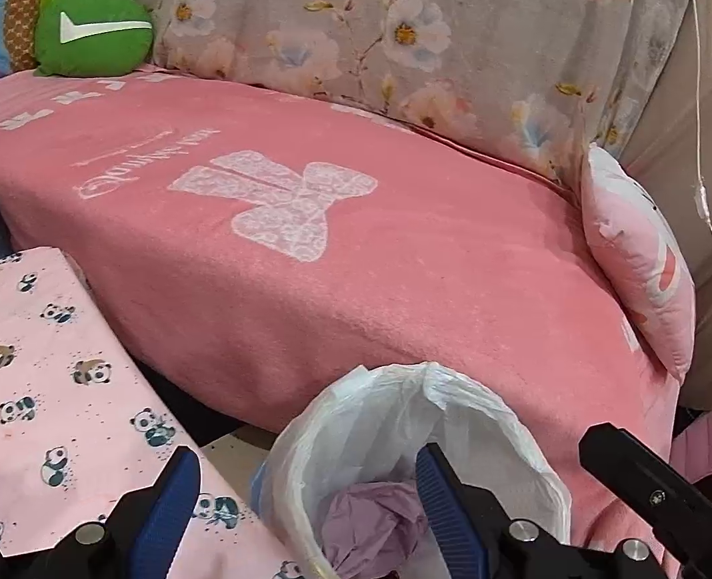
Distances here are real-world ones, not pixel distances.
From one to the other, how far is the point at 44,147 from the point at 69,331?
37.7 centimetres

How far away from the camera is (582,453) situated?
0.126 metres

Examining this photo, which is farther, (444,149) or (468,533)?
(444,149)

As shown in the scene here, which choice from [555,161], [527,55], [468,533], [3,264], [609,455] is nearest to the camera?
[468,533]

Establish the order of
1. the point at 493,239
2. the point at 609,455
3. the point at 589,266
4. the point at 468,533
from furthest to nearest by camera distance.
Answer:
1. the point at 589,266
2. the point at 493,239
3. the point at 609,455
4. the point at 468,533

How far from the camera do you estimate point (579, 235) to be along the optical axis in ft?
2.380

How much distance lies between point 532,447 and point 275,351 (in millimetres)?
275

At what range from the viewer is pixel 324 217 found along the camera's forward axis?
0.488 meters

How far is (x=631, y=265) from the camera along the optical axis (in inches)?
21.71

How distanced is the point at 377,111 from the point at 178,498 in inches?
38.16

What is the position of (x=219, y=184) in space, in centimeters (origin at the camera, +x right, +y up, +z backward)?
(-16.6, 13.4, -48.0)

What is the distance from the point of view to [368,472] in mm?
443

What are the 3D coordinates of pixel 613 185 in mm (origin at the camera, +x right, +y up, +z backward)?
(472, 203, -628)

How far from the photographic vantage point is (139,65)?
93.8cm

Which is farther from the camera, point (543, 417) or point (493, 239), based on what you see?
point (493, 239)

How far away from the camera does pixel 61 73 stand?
2.556 ft

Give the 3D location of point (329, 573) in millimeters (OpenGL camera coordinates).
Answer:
(-12, -175, -210)

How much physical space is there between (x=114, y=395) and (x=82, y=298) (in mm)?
132

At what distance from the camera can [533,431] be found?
1.229ft

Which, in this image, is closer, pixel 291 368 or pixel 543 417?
pixel 543 417

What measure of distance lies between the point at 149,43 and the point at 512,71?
937 mm

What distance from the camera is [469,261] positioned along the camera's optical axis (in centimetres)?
51.3

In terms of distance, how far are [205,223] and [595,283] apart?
0.582m
